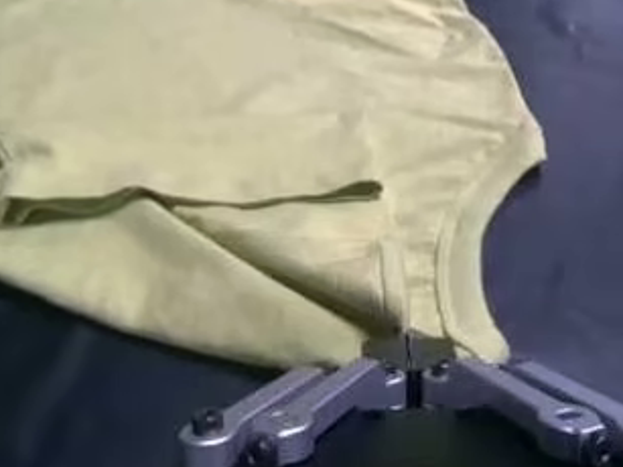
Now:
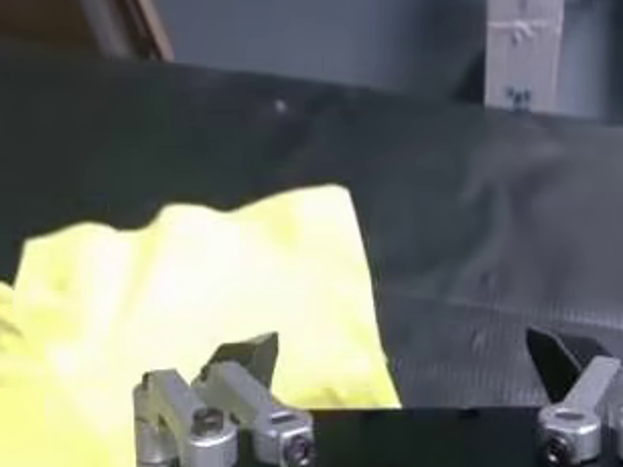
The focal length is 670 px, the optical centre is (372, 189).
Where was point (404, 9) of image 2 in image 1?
hidden
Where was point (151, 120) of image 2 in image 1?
out of view
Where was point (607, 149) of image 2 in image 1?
out of view
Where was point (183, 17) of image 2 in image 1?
hidden
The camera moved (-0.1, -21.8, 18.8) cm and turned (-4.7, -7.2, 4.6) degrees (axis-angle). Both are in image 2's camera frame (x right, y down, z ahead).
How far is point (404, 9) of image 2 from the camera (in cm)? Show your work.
Match in image 1: hidden, so can't triangulate
Depth: about 204.4 cm
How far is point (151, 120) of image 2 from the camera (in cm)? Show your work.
Match in image 1: out of view, so can't triangulate
Depth: about 38.5 cm
